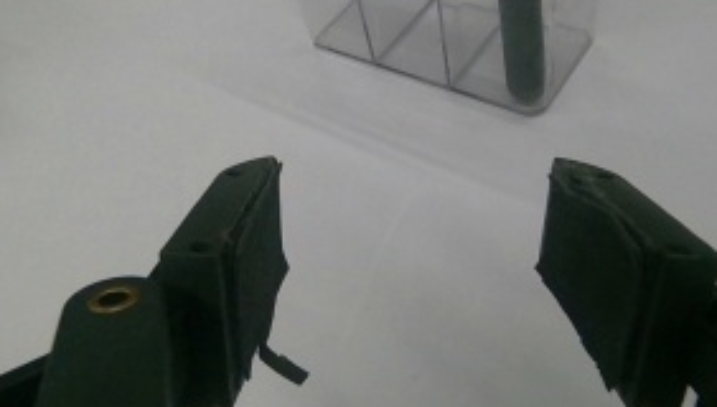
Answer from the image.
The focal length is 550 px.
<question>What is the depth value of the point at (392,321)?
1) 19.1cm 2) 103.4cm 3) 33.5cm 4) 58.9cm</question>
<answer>1</answer>
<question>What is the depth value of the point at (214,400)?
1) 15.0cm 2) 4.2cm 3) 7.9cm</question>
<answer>3</answer>
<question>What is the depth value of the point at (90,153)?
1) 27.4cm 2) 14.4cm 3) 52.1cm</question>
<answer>1</answer>
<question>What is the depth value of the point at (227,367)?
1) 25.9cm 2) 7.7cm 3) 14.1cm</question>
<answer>2</answer>
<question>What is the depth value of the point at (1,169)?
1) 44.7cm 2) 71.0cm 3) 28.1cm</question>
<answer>3</answer>
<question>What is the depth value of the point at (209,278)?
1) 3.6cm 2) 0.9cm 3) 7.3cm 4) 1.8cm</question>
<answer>3</answer>
